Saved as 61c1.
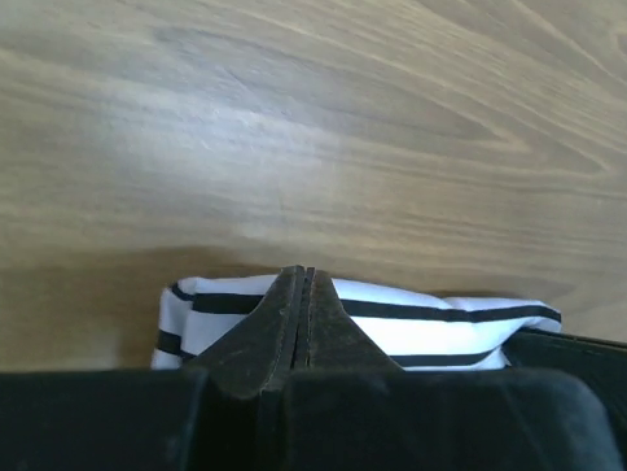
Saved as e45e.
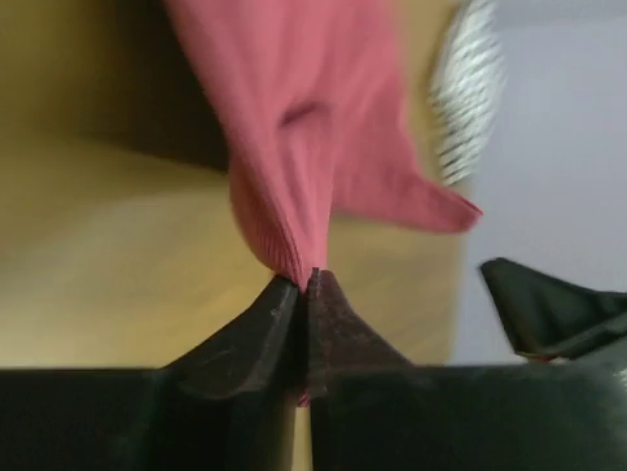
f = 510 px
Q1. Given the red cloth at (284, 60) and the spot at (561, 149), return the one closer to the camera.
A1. Closer: the red cloth at (284, 60)

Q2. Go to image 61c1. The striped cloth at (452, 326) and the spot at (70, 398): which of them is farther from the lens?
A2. The striped cloth at (452, 326) is farther.

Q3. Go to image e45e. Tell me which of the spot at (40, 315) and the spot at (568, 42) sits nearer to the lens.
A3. The spot at (40, 315) is closer to the camera.

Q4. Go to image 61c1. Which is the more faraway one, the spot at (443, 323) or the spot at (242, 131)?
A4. I think the spot at (443, 323).

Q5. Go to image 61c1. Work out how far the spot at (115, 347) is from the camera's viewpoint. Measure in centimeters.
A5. The depth is 15.1cm.

